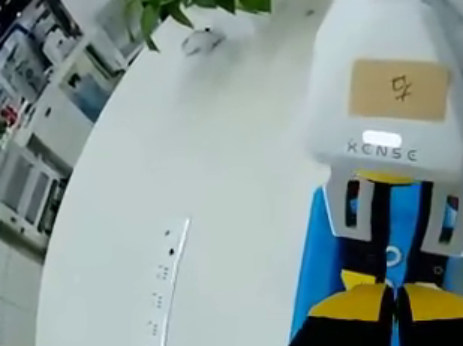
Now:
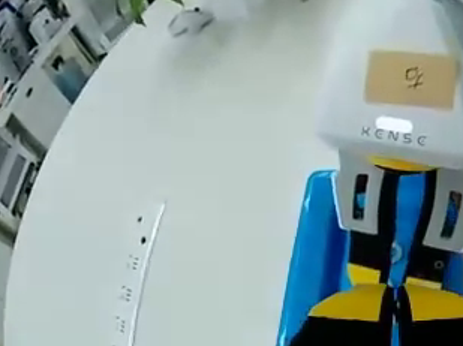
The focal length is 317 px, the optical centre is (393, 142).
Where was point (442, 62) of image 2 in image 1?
moved
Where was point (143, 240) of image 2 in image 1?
[171, 252]
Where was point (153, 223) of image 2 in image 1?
[180, 237]
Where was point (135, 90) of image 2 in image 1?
[153, 110]
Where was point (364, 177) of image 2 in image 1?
moved
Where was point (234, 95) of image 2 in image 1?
[247, 113]
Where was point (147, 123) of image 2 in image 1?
[167, 142]
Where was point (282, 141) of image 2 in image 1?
[293, 156]
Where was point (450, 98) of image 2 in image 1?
moved
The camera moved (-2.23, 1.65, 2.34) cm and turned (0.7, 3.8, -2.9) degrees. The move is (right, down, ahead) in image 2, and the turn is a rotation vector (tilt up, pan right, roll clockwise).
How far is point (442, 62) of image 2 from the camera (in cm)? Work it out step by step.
Match in image 1: it moved, so can't triangulate
Estimated depth ≈ 8.5 cm
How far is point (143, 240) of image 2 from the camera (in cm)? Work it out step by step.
Match in image 1: (171, 252)
Lens distortion: too large to triangulate
Estimated depth ≈ 28.2 cm
